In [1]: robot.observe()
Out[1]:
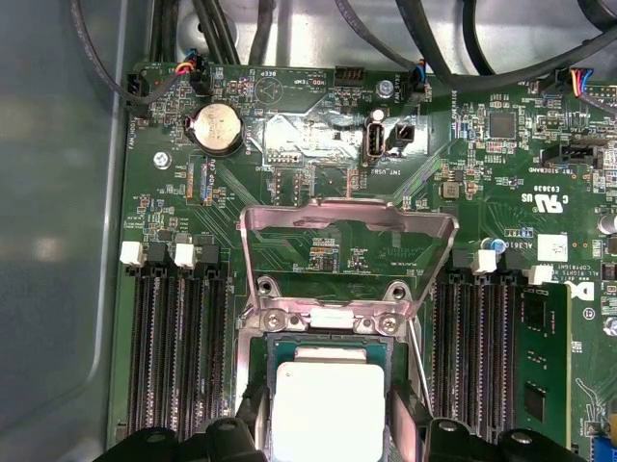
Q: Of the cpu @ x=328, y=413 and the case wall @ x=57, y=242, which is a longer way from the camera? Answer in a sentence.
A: The cpu, it's more distant.
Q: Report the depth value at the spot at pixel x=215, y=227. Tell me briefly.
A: Maybe 0.164 m.
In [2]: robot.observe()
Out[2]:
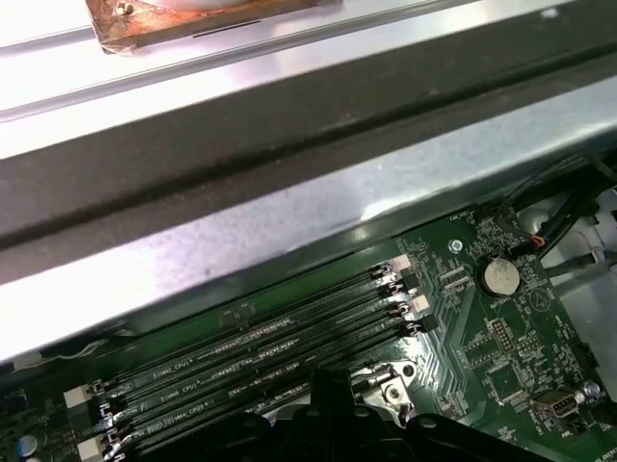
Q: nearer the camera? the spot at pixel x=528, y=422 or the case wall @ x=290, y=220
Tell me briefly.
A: The case wall @ x=290, y=220, it seems.
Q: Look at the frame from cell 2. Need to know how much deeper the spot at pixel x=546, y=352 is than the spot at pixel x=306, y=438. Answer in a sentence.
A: The spot at pixel x=546, y=352 sits 0.109 m further back.
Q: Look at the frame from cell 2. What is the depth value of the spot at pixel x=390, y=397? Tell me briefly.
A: Roughly 0.178 m from the viewpoint.
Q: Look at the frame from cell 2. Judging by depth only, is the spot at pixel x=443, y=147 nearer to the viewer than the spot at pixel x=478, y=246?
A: yep
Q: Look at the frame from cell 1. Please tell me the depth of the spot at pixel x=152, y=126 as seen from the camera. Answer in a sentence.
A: The spot at pixel x=152, y=126 sits about 0.166 m away.
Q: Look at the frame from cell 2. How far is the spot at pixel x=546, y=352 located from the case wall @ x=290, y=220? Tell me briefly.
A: Best guess: 0.214 m.
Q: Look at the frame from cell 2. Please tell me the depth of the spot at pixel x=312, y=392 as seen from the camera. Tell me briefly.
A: About 0.127 m.
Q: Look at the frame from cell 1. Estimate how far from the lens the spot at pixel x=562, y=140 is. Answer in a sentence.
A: I'd estimate 0.168 m.
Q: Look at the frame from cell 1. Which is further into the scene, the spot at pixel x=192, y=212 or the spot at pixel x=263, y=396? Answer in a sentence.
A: I'd go with the spot at pixel x=192, y=212.
